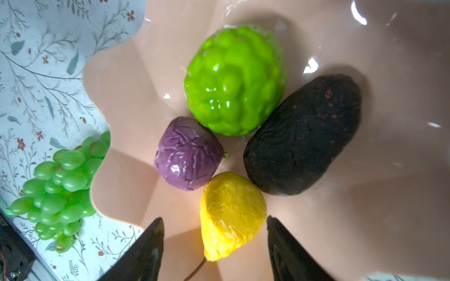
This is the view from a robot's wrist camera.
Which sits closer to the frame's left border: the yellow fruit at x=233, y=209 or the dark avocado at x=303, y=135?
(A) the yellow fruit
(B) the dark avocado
(A) the yellow fruit
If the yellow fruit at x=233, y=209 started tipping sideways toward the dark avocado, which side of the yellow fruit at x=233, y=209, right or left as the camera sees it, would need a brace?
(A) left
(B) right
(B) right
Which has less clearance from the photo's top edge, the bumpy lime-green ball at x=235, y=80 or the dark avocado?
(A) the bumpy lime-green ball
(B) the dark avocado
(A) the bumpy lime-green ball
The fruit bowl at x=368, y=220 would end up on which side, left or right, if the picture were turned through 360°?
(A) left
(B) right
(B) right
